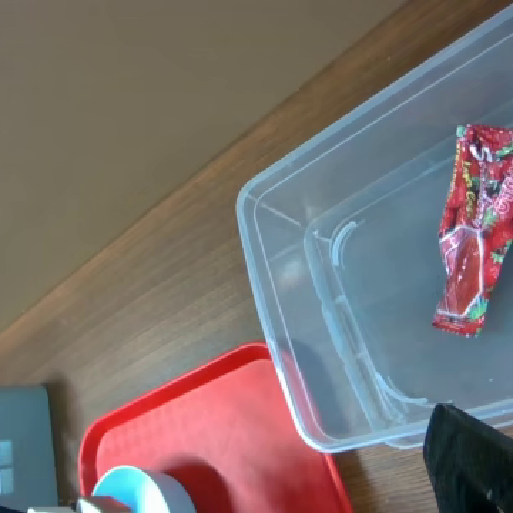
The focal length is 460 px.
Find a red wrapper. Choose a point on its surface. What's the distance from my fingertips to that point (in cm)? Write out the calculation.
Where the fingertips would meet: at (202, 425), depth ≈ 9.5 cm
Red wrapper: at (498, 151), depth ≈ 29.5 cm
Forward = object depth - fingertip depth = 29.5 - 9.5 = 20.0 cm
Right of the fingertips ≈ 19.0 cm
Down from the fingertips ≈ -10.2 cm
Distance = √(forward² + right² + down²) = √(20.0² + 19.0² + (-10.2)²) = 29.4 cm
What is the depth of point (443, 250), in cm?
30.6
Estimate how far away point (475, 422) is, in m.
0.081
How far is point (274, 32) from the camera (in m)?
0.387
